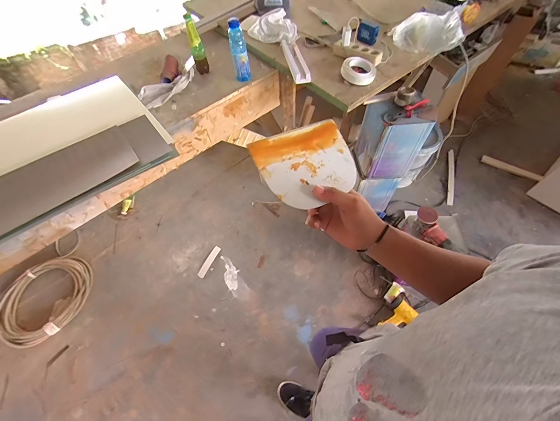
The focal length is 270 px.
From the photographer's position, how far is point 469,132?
2032 millimetres

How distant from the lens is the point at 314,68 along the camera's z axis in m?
1.062

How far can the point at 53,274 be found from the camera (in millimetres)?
1527

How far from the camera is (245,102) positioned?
114.4 cm

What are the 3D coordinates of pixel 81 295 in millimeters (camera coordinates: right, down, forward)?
(-1095, 466, 1463)

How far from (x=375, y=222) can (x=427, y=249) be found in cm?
9.0

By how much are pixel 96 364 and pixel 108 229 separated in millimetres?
761

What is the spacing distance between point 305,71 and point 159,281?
4.307 feet

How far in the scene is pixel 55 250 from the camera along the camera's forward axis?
1.636 meters

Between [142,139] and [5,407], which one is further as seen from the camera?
[5,407]

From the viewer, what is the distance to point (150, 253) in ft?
5.242

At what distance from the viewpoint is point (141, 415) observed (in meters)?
1.175

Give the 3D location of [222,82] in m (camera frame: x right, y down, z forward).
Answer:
(-0.236, -0.526, 1.093)

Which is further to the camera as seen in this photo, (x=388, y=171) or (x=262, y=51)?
(x=388, y=171)

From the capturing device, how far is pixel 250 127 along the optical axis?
2.012 m

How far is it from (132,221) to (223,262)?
0.689 m

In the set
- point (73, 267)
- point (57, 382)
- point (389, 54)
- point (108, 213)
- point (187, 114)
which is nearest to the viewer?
point (187, 114)

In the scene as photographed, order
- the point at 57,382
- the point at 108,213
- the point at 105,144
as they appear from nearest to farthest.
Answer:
the point at 105,144
the point at 57,382
the point at 108,213

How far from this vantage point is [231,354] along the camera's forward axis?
125.2 centimetres

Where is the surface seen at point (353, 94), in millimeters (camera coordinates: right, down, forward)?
(272, -431, 989)

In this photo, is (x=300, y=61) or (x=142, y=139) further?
(x=300, y=61)

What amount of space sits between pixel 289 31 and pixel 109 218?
1535 millimetres

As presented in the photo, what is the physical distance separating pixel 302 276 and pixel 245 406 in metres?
0.654
